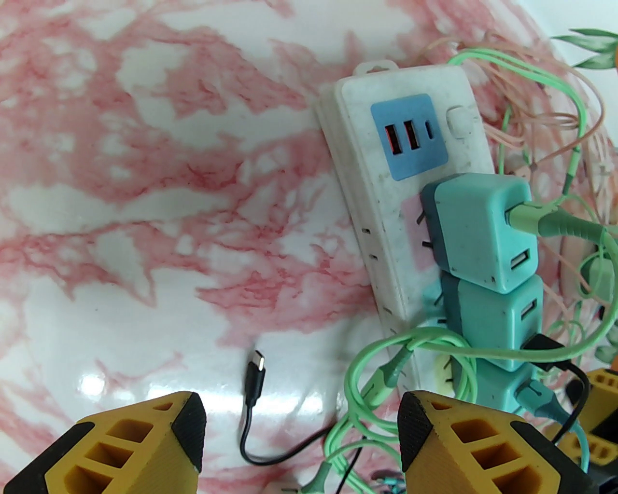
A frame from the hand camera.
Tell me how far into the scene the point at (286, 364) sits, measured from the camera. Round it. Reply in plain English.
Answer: The range from the camera to the point at (286, 364) is 16 cm.
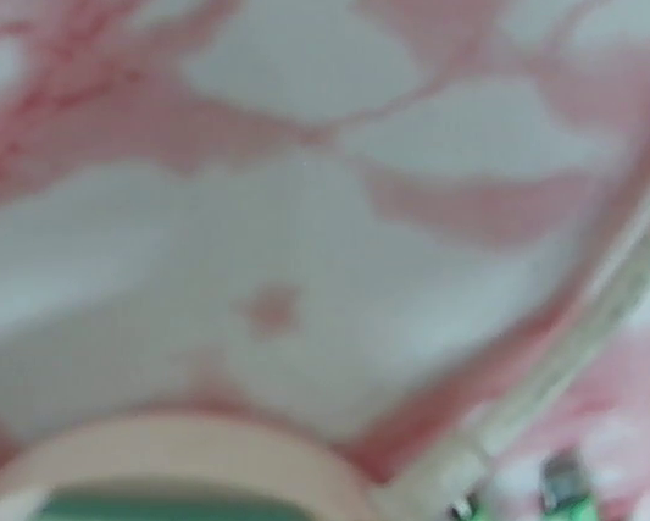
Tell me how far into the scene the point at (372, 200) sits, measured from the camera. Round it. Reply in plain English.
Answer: The range from the camera to the point at (372, 200) is 14 cm.
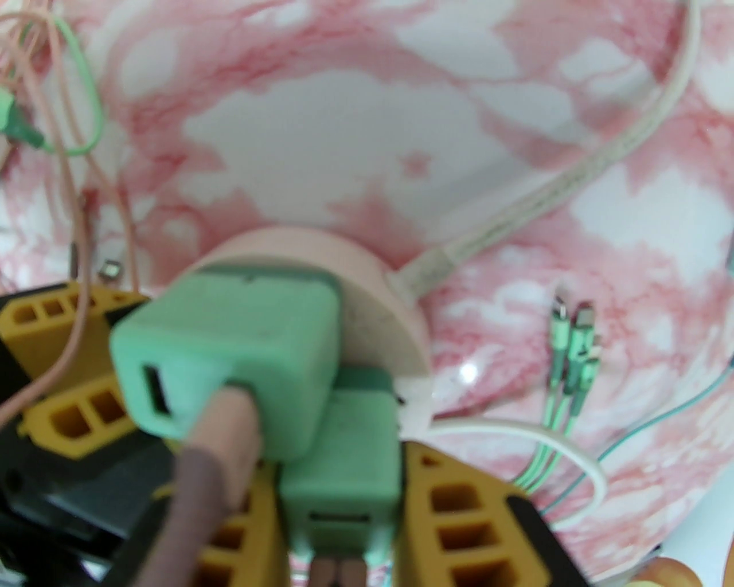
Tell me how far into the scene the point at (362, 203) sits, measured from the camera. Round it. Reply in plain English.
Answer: The range from the camera to the point at (362, 203) is 12 cm.
